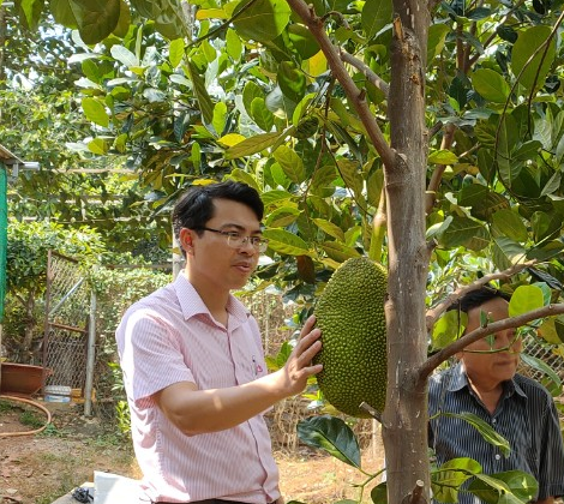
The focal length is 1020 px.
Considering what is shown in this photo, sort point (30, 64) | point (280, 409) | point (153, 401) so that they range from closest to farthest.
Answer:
1. point (153, 401)
2. point (280, 409)
3. point (30, 64)

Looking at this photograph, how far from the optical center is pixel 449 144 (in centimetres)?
186

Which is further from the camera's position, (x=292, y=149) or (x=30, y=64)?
(x=30, y=64)

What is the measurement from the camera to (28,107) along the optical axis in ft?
41.9

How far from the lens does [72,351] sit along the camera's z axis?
12469mm

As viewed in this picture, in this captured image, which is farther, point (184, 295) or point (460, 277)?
point (460, 277)

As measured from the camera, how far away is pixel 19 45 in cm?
1509

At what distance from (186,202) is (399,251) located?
1.33 meters

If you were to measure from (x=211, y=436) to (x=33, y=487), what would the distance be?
635 cm

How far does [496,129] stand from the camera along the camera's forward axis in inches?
57.7

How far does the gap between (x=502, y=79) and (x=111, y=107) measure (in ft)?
5.78

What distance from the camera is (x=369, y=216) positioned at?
1.87m

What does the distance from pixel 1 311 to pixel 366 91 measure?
939cm

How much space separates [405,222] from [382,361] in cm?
28

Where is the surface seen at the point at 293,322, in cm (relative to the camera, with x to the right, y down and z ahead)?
(4, 27, 392)

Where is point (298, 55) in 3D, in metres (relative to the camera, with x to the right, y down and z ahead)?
(0.03, -0.31, 1.67)

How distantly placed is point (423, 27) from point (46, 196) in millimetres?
12787

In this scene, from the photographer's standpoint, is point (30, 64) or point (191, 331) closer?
point (191, 331)

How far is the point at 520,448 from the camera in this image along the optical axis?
2.62m

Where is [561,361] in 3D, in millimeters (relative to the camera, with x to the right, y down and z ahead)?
(1145, 450, 4150)

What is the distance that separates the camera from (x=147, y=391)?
2252 millimetres

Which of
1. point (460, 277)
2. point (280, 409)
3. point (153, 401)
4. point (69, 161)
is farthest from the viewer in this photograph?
point (69, 161)

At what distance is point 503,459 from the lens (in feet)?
8.52
